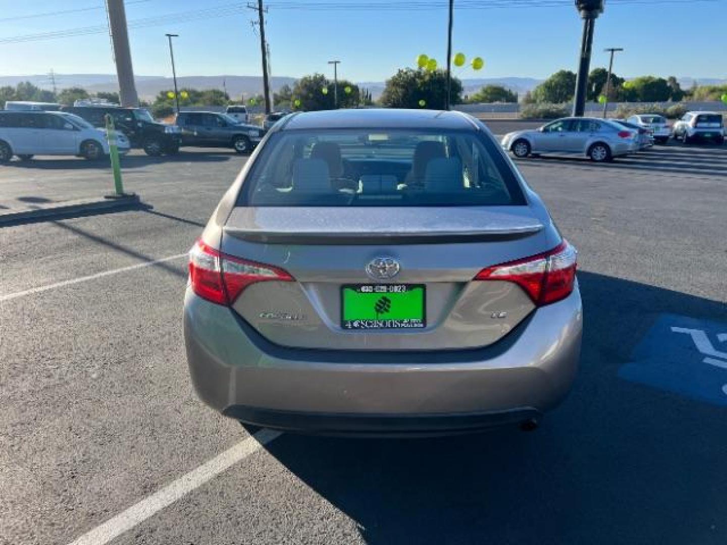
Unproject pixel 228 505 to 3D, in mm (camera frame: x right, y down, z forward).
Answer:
(-603, 1047, 2455)

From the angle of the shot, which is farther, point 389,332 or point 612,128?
point 612,128

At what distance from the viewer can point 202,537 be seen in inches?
89.4

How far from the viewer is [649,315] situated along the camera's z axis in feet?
15.3

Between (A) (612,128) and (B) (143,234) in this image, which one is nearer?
(B) (143,234)

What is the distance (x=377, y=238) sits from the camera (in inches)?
84.7

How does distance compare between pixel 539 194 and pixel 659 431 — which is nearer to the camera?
pixel 659 431

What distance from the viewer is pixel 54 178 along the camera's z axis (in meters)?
14.2

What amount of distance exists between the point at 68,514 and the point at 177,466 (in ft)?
1.64

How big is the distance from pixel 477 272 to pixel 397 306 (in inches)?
13.5

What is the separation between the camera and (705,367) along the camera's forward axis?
3.74 metres

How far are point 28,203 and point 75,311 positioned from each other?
263 inches

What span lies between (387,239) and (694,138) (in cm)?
3091

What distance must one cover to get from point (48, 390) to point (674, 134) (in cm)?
3407

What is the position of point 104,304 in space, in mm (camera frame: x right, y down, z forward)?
(-2327, 283, 4914)

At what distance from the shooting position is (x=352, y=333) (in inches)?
85.7

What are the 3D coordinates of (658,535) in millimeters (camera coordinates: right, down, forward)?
(1231, 1098, 2287)

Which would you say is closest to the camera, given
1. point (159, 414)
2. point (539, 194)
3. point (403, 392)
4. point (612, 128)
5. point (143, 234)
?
point (403, 392)

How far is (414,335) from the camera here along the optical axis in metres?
2.18

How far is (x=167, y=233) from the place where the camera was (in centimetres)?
763

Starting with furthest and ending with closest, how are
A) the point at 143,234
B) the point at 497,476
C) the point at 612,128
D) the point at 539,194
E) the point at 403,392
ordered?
the point at 612,128 > the point at 539,194 > the point at 143,234 > the point at 497,476 > the point at 403,392

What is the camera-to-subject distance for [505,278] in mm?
2182

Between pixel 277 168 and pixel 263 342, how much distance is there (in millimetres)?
1411
